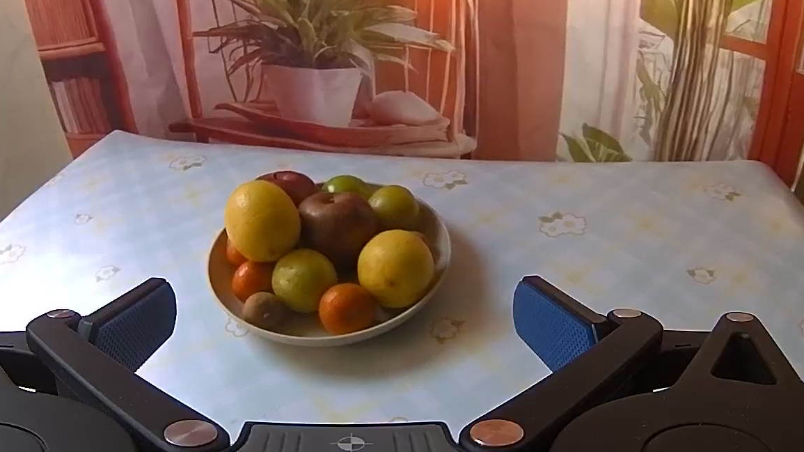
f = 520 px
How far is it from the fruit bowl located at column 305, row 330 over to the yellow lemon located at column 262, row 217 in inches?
3.5 inches
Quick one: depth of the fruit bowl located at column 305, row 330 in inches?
14.5 inches
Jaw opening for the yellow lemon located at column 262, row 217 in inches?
2.4 inches
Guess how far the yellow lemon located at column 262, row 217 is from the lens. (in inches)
14.8 inches
